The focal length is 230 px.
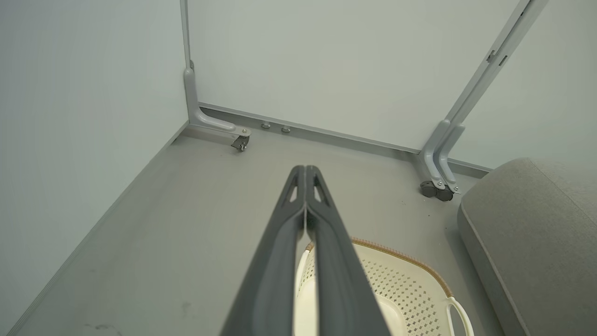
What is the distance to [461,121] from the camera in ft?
2.812

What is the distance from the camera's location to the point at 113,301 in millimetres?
431

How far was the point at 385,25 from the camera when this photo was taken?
67.8cm

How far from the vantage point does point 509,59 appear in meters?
0.711

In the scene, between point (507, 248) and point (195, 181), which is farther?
point (195, 181)

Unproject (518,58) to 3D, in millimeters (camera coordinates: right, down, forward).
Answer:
(709, -330, 705)

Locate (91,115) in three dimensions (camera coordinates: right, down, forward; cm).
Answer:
(-36.1, -7.8, 38.0)

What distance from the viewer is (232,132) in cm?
79.3

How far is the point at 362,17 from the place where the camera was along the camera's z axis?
66.7 centimetres

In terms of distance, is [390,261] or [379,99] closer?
[390,261]

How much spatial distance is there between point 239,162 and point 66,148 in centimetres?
47.7

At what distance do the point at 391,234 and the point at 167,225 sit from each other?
63.3 centimetres

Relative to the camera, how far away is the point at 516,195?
0.524m

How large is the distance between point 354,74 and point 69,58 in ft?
2.348

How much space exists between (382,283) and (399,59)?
666 millimetres

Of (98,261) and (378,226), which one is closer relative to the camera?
(98,261)

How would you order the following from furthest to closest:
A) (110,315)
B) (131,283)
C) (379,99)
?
(379,99)
(131,283)
(110,315)

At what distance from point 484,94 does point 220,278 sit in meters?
1.010

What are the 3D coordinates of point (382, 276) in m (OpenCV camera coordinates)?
(0.186, 0.262, 0.506)

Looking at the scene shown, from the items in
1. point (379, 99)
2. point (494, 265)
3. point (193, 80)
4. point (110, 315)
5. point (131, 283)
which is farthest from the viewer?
point (379, 99)

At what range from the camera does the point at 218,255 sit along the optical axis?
0.545 meters

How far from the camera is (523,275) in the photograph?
0.458 m

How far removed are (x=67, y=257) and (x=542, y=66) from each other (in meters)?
1.352
